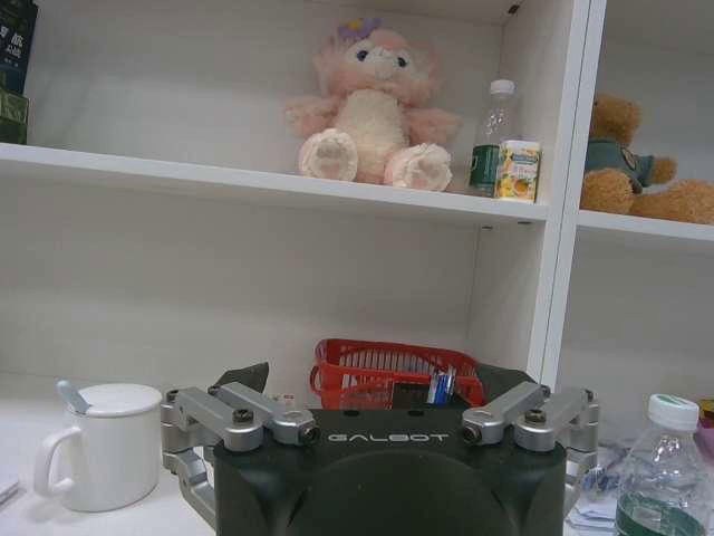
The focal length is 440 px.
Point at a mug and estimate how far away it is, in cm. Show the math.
Pixel: (103, 444)
Endpoints: (95, 511), (101, 384)
Apparent size = √((101 − 95)² + (511 − 384)²) = 127 px
Real size ≈ 12.1 cm
Depth = focal length × real size / apparent size = 440 × 12.1 / 127 = 41.9 cm
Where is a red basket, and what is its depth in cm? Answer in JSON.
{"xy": [396, 375], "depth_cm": 56.2}
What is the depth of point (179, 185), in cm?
56.3
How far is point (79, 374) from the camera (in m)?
0.738
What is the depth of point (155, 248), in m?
0.730
